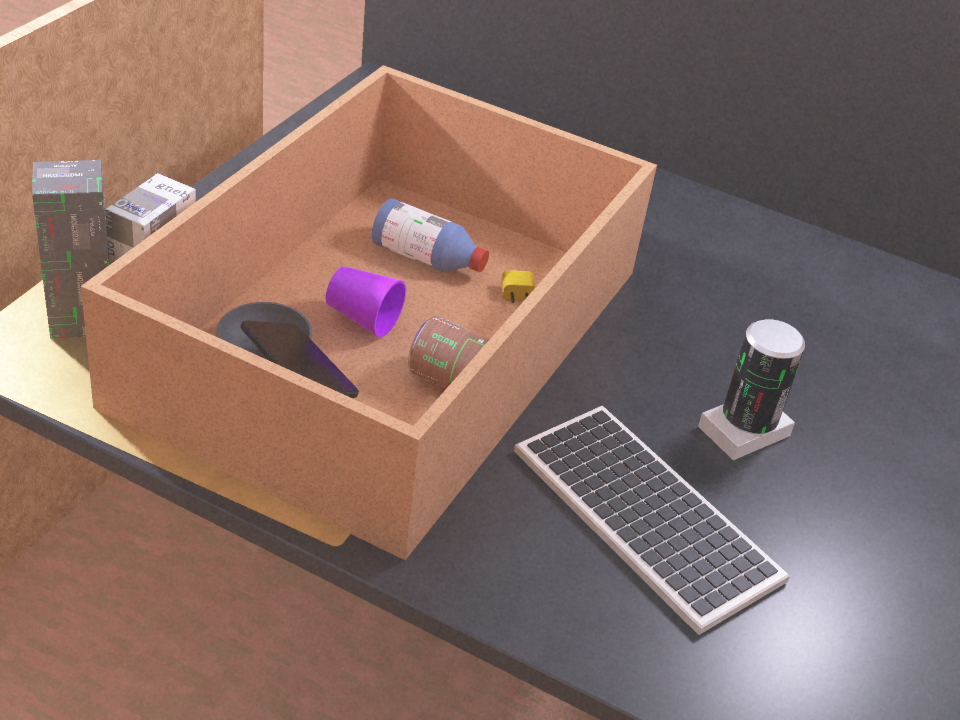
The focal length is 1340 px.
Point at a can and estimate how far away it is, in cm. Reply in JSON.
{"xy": [763, 376], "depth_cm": 148.1}
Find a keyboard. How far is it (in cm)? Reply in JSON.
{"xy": [652, 518], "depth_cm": 142.9}
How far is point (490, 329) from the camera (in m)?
1.66
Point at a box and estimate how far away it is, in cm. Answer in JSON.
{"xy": [69, 237], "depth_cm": 148.1}
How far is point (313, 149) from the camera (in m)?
1.69
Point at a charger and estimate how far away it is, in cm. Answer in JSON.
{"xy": [517, 285], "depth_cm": 169.6}
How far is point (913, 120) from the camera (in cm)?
177.9
